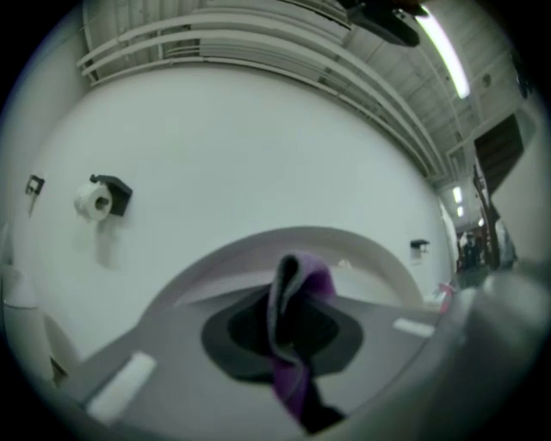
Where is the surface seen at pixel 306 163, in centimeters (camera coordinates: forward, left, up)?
(54.1, -13.5, 26.0)

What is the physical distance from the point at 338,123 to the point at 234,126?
31.96 inches

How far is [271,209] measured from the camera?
423mm

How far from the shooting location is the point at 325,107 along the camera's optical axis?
85.5 centimetres

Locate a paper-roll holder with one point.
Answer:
(103, 196)

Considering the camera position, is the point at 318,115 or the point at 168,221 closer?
the point at 168,221

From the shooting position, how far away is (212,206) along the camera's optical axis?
1.208ft

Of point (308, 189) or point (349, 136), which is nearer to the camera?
point (308, 189)

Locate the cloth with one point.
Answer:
(302, 283)

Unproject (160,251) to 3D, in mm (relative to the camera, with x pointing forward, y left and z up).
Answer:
(288, 327, -83)

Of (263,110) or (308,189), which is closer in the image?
(308,189)

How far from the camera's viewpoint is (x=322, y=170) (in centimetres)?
55.9

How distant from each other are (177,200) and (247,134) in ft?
1.274

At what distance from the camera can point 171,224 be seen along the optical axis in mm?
316

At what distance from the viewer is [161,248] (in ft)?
0.954

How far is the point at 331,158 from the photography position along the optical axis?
2.007 feet

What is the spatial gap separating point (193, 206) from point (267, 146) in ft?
1.228

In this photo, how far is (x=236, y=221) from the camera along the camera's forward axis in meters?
0.378

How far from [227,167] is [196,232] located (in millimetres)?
245
